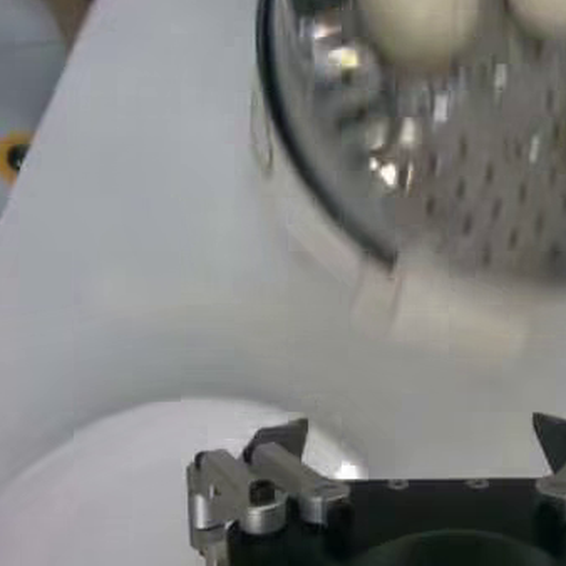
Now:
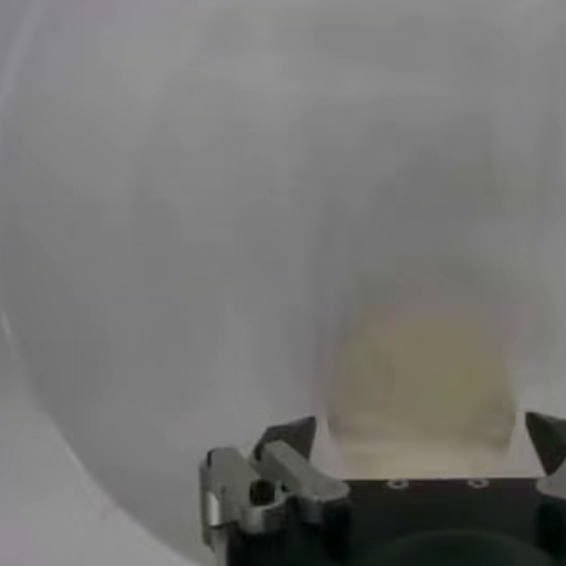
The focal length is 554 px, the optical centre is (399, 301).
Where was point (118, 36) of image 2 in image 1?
[60, 478]
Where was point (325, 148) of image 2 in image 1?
[149, 547]
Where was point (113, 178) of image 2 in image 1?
[26, 545]
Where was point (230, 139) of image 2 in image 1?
[98, 534]
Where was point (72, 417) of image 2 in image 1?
out of view
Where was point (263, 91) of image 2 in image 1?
[126, 513]
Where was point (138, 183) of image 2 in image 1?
[38, 550]
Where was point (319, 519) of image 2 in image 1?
on the gripper
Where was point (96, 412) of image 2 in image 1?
out of view
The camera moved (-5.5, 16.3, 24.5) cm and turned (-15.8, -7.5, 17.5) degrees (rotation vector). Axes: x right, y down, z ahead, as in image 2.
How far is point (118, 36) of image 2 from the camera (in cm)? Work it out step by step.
Match in image 1: (60, 478)
Lens distortion: small
Without the rotation = (60, 478) rotated by (15.8, 7.5, -17.5) degrees = (207, 387)
Parallax in y = 387 - 36 = 351 px
Pixels from centre = 387 - 301 = 86 px
Depth = (focal length * move down - pixels from centre * move ahead) / parallax = (554 * 16.3 - 86 * 24.5) / 351 = (9030.2 - 2107) / 351 = 6923.2 / 351 = 19.7 cm
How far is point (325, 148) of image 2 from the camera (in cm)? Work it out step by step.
Match in image 1: (149, 547)
Lens distortion: small
Without the rotation = (149, 547) rotated by (15.8, 7.5, -17.5) degrees = (301, 420)
Parallax in y = 420 - 148 = 272 px
Pixels from centre = 420 - 301 = 119 px
Depth = (focal length * move down - pixels from centre * move ahead) / parallax = (554 * 16.3 - 119 * 24.5) / 272 = (9030.2 - 2915.5) / 272 = 6114.7 / 272 = 22.5 cm
